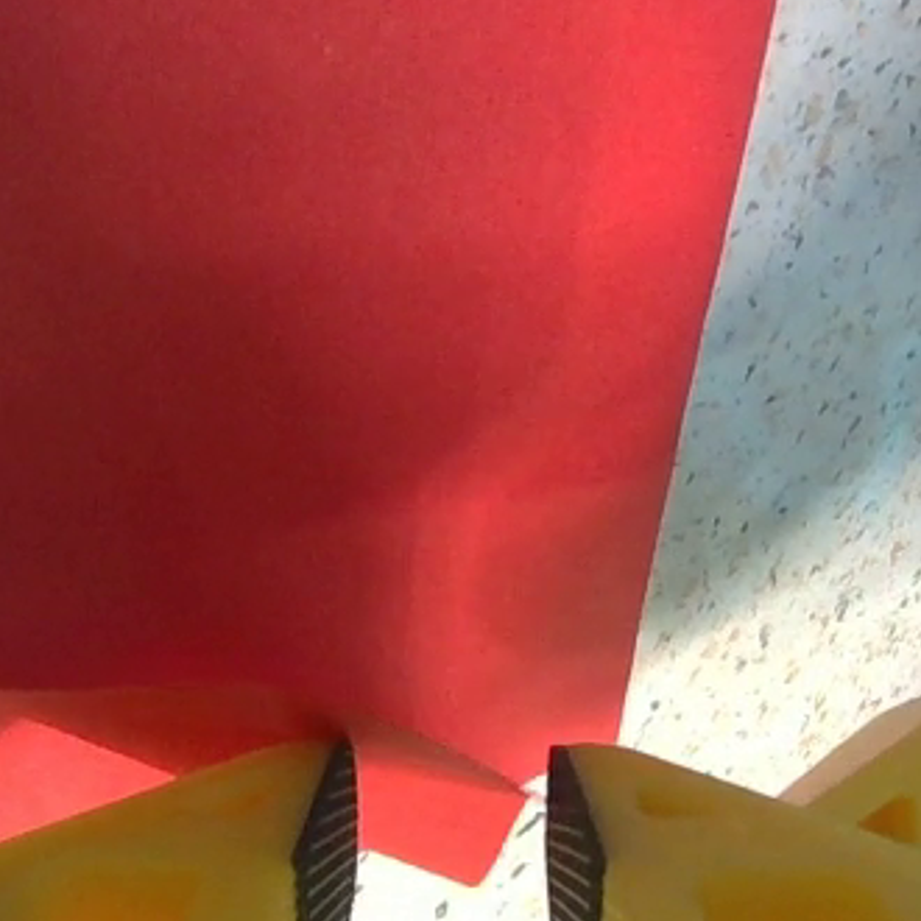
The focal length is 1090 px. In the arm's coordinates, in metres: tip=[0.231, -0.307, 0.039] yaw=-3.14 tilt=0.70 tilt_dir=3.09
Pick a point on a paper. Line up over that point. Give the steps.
Paper: pixel (244, 230)
Going straight down, the gripper lands at: (272, 622)
Offset right in the image ≈ 0.000 m
Offset up in the image ≈ 0.043 m
Image right, in the arm's axes = (cos(yaw), sin(yaw)) = (cos(-3.14), sin(-3.14)) = (-1.000, -0.002)
Image up, in the arm's axes = (-sin(yaw), cos(yaw)) = (0.002, -1.000)
Move = offset right × image right + offset up × image up = 0.000 × (-1.000, -0.002) + 0.043 × (0.002, -1.000) = (0.000, -0.043) m
Goal = tip + move = (0.231, -0.307) + (0.000, -0.043) = (0.231, -0.350) m
Distance to move = √(0.000² + (-0.043)²) = 0.043 m
Already lined up (within 0.02 m)? 0.043 ≥ 0.02, so no
